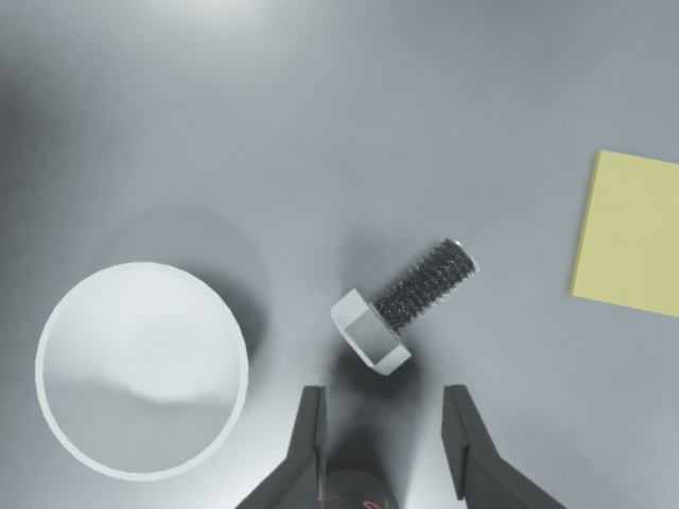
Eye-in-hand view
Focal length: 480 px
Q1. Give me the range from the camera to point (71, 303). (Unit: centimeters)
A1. 19.3 cm

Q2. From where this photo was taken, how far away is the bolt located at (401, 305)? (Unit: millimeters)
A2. 190 mm

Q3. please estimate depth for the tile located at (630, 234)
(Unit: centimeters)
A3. 20.5 cm

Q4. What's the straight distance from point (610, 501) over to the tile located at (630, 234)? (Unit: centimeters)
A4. 11.5 cm

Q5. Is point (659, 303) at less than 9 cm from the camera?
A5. Nope

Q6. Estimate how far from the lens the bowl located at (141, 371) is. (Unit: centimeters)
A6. 21.4 cm

